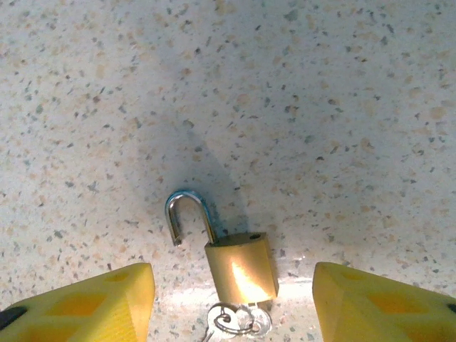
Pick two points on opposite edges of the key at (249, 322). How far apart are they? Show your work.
True size ~ 1.5 cm
Endpoints: (238, 322), (271, 322)
Size in pixels = 271 - 238 = 33 px
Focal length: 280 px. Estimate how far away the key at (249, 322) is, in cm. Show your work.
Distance from the camera = focal length * true size / size in pixels = 280 * 1.5 / 33 = 12.7 cm
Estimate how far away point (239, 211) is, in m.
0.11
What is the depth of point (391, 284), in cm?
7.3
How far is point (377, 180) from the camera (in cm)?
10.0
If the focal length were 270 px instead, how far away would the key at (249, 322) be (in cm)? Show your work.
Distance from the camera = focal length * true size / size in pixels = 270 * 1.5 / 33 = 12.3 cm
